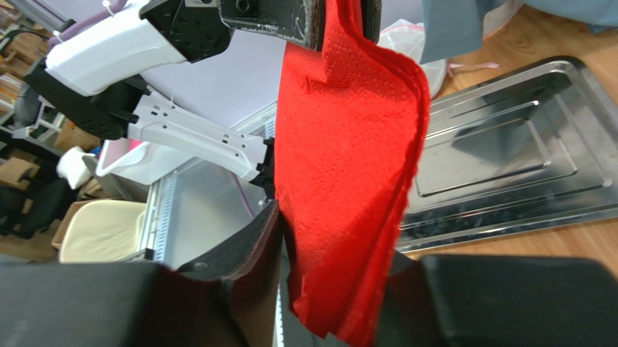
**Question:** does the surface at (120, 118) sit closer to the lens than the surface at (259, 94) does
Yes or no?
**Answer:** yes

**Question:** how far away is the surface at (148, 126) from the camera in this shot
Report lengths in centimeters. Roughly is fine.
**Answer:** around 43 centimetres

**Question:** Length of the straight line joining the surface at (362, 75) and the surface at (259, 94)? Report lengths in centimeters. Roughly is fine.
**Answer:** around 77 centimetres

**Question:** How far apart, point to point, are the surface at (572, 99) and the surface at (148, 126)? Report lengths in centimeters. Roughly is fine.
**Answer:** around 60 centimetres

